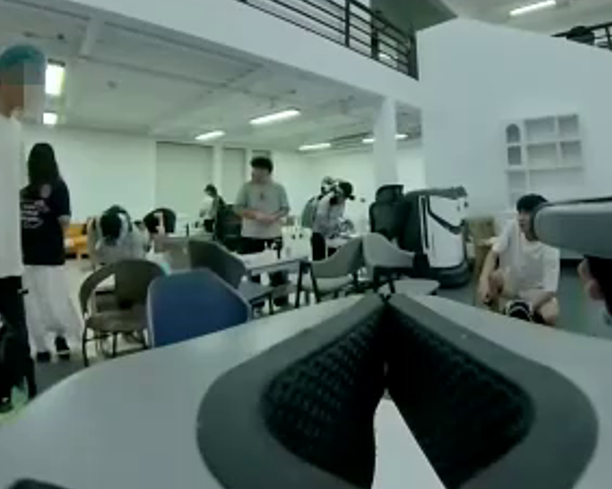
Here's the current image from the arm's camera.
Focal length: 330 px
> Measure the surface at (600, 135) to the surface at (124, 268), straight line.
Roughly 5.3 m
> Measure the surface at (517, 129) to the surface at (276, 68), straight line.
Roughly 3.4 m
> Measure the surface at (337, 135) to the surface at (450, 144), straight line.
Roughly 3.8 m
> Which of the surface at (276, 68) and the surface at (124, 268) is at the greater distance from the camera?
The surface at (276, 68)
